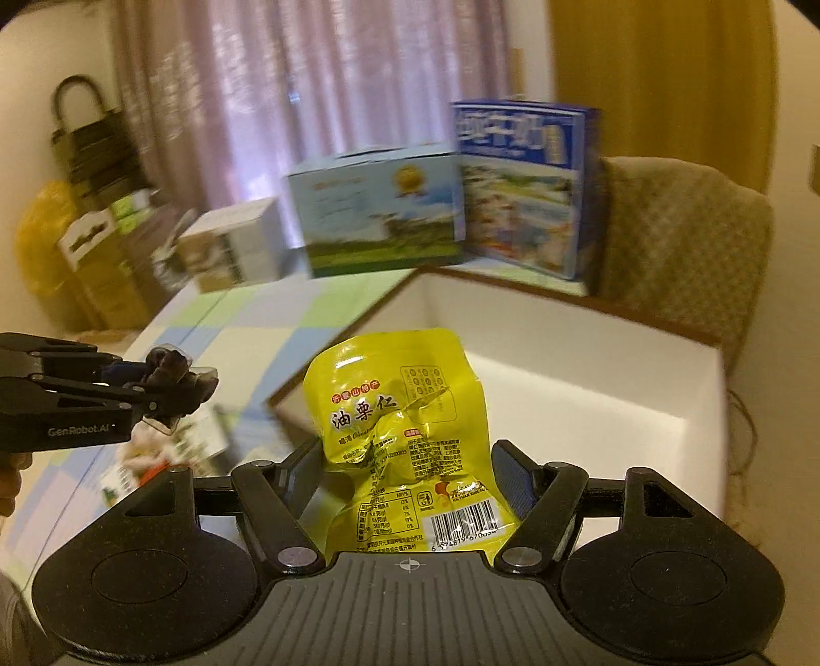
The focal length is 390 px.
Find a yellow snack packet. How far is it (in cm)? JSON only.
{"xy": [397, 403], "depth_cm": 13.5}
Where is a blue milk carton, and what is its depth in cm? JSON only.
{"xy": [531, 165], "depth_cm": 50.3}
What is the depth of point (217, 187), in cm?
155.2
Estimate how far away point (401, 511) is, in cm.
11.7
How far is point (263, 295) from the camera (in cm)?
66.1
